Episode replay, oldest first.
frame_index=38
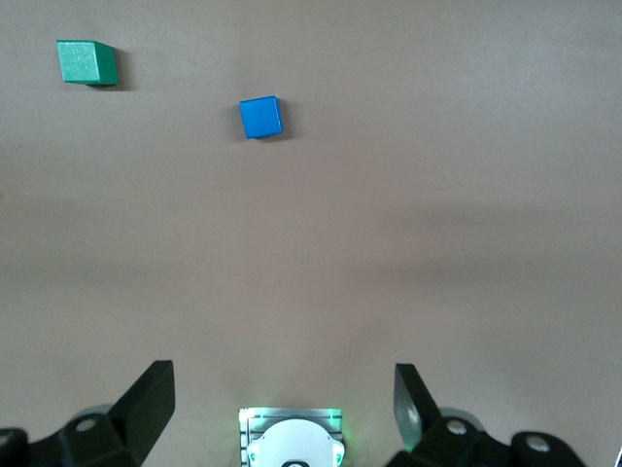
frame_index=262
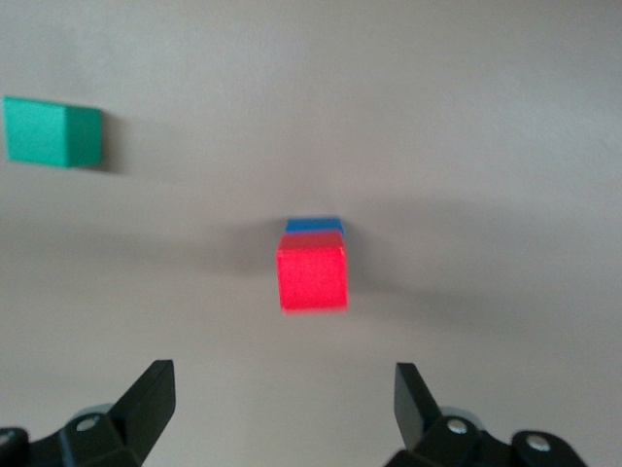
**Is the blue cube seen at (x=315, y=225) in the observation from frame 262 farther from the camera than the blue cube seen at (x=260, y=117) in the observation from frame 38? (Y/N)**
N.

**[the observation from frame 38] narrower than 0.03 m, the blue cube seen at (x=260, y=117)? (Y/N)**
N.

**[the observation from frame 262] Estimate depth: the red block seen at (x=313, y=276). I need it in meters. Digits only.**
0.281

